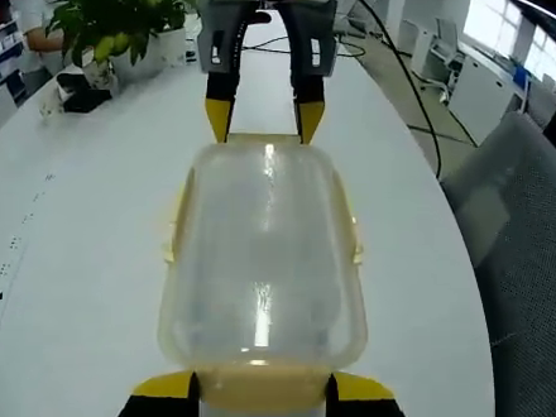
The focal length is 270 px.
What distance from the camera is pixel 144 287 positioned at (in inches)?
8.55

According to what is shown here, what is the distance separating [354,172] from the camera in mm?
334

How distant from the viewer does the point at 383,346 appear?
0.640ft

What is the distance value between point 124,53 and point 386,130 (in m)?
0.552

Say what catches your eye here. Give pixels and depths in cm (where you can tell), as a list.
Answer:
- clear plastic food container (262, 254)
- potted plant (129, 8)
- person (34, 8)
- grey mesh chair (552, 267)
- white table (66, 254): 23.2 cm

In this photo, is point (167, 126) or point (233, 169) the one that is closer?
point (233, 169)

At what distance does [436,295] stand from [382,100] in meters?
0.415

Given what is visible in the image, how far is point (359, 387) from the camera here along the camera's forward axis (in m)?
0.083

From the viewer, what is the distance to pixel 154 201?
284mm

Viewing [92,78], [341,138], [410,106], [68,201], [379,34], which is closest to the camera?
[68,201]

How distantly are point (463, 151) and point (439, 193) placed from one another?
2226mm

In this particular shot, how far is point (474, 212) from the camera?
0.306 metres

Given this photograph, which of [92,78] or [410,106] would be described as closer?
[92,78]

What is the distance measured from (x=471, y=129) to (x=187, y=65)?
106.77 inches

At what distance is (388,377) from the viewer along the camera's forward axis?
17.7 centimetres

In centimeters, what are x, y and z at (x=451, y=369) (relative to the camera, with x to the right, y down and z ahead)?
(16.8, 14.2, 17.8)

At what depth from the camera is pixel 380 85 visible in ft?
8.372

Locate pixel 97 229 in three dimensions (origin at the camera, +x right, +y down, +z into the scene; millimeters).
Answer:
(-205, 17, 256)
